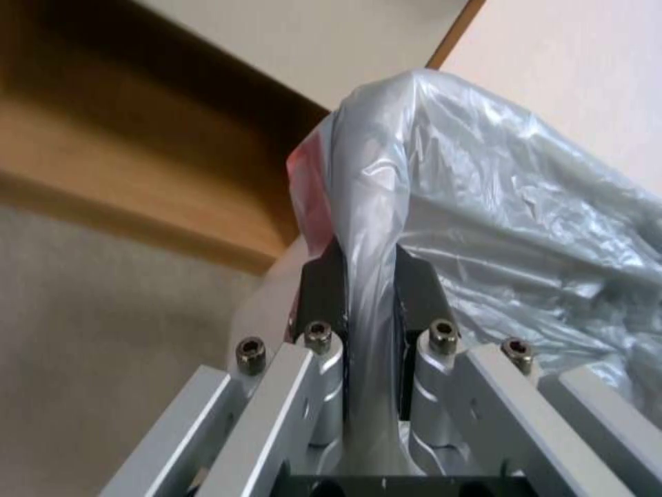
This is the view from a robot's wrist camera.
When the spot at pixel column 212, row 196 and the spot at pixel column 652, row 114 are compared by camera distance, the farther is the spot at pixel column 652, row 114.
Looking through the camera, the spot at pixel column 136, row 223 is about 428mm away.
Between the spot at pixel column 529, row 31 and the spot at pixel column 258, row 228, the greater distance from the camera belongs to the spot at pixel column 529, row 31.
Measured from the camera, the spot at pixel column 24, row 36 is 387mm away.
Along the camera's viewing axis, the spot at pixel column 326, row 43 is 291mm out.
